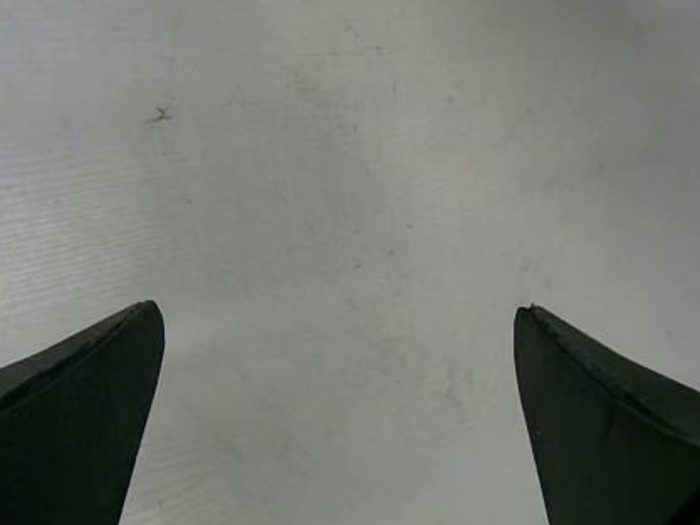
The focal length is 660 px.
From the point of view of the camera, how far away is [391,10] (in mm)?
399

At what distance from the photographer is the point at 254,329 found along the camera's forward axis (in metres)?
0.345

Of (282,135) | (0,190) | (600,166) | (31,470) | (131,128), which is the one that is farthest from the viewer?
(600,166)

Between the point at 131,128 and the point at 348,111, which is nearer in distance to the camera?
the point at 131,128

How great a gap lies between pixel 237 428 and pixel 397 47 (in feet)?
0.783

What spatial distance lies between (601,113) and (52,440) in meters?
0.453

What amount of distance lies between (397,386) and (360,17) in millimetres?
218

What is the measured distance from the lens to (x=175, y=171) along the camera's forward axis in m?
0.335

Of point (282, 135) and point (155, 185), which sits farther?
point (282, 135)

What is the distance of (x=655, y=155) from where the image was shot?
1.595 feet

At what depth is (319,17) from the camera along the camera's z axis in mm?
377

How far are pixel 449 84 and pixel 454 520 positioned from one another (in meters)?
0.264

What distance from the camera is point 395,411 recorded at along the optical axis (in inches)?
14.80

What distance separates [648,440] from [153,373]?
3.99 inches

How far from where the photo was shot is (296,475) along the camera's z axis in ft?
1.144

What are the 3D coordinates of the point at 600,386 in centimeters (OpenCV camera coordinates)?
(3.7, 1.8, 9.8)

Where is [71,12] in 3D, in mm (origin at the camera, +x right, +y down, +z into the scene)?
(-136, -122, 320)

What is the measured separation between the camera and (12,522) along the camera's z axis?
0.087m

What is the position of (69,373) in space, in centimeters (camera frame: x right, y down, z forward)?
(-4.3, 1.7, 10.3)

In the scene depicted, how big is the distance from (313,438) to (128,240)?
0.140 meters

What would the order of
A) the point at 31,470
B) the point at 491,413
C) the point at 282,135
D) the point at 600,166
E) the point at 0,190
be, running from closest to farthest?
the point at 31,470
the point at 0,190
the point at 282,135
the point at 491,413
the point at 600,166

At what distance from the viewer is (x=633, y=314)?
462mm

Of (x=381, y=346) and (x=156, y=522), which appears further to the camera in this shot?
(x=381, y=346)
